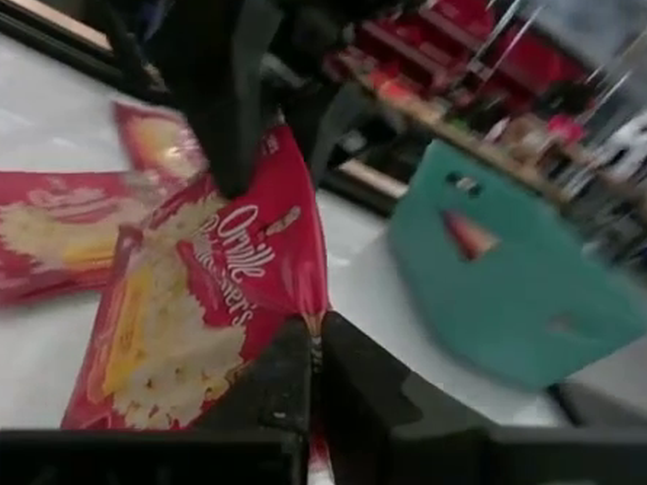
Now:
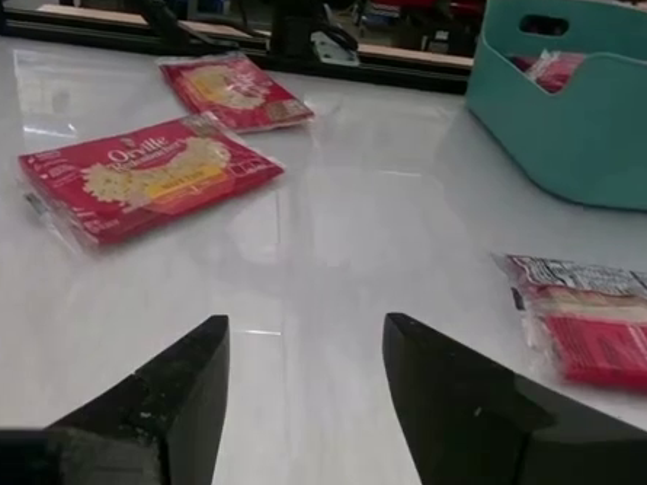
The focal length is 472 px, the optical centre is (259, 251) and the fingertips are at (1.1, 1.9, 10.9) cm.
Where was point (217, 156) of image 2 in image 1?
[150, 228]
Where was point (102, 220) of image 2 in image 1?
[7, 275]
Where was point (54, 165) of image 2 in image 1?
out of view
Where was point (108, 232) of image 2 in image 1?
[9, 291]
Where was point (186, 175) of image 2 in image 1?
[112, 243]
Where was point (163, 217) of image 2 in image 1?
[74, 287]
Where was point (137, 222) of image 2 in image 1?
[42, 285]
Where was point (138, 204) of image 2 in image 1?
[52, 265]
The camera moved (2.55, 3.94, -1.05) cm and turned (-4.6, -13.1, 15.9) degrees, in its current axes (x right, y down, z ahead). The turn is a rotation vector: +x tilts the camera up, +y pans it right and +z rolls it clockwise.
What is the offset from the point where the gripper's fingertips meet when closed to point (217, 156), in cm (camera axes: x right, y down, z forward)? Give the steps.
Match in image 1: (150, 228)
Lens distortion: small
Corrected for the turn = (150, 228) rotated by (4.6, 13.1, -15.9) degrees = (251, 207)
Shift in y = 207 − 156 = 51 px
Pixels from centre = 207 − 251 = -44 px
Depth = (focal length × move down − pixels from centre × move ahead) ÷ shift = (472 × 3.94 − (-44) × (-1.05)) ÷ 51 = (1859.68 − 46.2) ÷ 51 = 1813.48 ÷ 51 = 35.6 cm
Right of the camera = (x − centre x) × depth ÷ focal length = (217 − 259) × 35.6 ÷ 472 = -3.2 cm
Down from the camera = (y − centre y) × depth ÷ focal length = (156 − 251) × 35.6 ÷ 472 = -7.2 cm
From the fingertips = (right, down, depth) − fingertips = (-3.2, -7.2, 35.6) − (1.1, 1.9, 10.9) = (-4.3, -9.1, 24.7) cm
Between the fingers? no
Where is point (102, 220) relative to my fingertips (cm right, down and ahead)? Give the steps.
Match in image 1: (7, 275)
Lens distortion: small
Corrected for the turn = (7, 275) rotated by (4.6, 13.1, -15.9) degrees = (142, 285)
Shift in y = 285 − 220 = 65 px
Pixels from centre = 285 − 251 = 34 px
Depth = (focal length × move down − pixels from centre × move ahead) ÷ shift = (472 × 3.94 − 34 × (-1.05)) ÷ 65 = (1859.68 − (-35.7)) ÷ 65 = 1895.38 ÷ 65 = 29.2 cm
Right of the camera = (x − centre x) × depth ÷ focal length = (102 − 259) × 29.2 ÷ 472 = -9.7 cm
Down from the camera = (y − centre y) × depth ÷ focal length = (220 − 251) × 29.2 ÷ 472 = -1.9 cm
From the fingertips = (right, down, depth) − fingertips = (-9.7, -1.9, 29.2) − (1.1, 1.9, 10.9) = (-10.8, -3.8, 18.3) cm
Between the fingers? no
